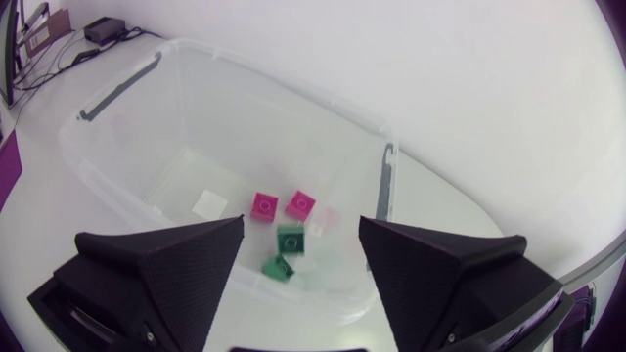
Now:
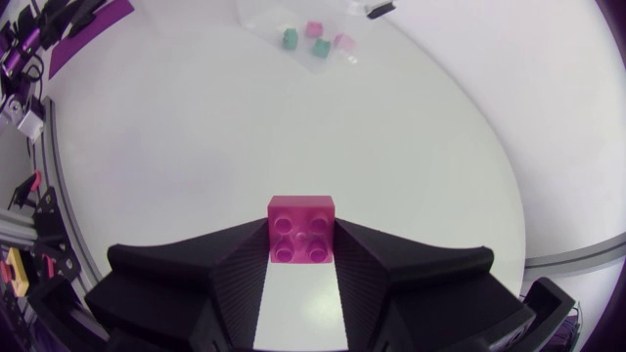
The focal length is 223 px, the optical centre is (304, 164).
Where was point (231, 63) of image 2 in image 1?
hidden
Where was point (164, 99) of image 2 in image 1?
out of view
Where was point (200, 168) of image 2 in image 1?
out of view
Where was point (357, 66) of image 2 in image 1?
[324, 238]
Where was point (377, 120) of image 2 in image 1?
[370, 312]
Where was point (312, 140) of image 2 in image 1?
out of view
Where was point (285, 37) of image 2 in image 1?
hidden
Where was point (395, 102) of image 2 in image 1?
hidden
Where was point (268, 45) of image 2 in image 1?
hidden
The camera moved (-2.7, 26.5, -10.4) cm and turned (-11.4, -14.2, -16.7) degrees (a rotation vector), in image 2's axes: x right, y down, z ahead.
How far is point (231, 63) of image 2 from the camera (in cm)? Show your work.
Same point in image 1: hidden, so can't triangulate
Estimated depth ≈ 36.4 cm
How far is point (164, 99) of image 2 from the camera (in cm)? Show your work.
Same point in image 1: out of view, so can't triangulate
Estimated depth ≈ 31.5 cm
